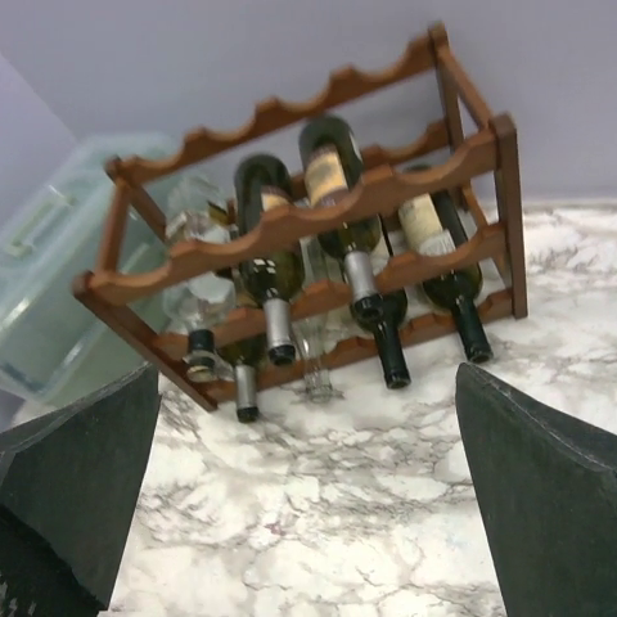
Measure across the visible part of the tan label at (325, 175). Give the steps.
Actual size ≈ 4.8 cm
Edge pixels: (305, 180), (343, 171)
Size in pixels = √((343 - 305)² + (180 - 171)²) = 39 px
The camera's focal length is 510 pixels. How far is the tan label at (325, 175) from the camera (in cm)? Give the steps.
Depth = focal length · actual size / size in pixels = 510 · 4.8 / 39 = 62.8 cm
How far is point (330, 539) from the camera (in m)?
0.530
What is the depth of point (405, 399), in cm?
59.6
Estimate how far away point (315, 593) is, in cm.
50.3
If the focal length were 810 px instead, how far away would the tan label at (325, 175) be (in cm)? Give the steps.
Depth = focal length · actual size / size in pixels = 810 · 4.8 / 39 = 99.7 cm
